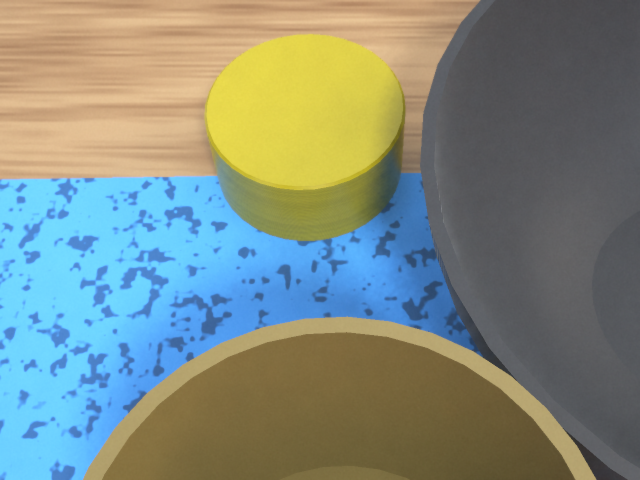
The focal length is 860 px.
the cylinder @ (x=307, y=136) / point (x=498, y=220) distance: 0.058 m.
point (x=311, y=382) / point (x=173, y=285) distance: 0.092 m.
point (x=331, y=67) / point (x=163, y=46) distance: 0.077 m.
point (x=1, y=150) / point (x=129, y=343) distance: 0.086 m.
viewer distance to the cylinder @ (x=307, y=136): 0.241 m.
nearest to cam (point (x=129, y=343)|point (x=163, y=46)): Point (x=129, y=343).
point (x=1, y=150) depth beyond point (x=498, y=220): 0.050 m.
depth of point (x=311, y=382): 0.168 m.
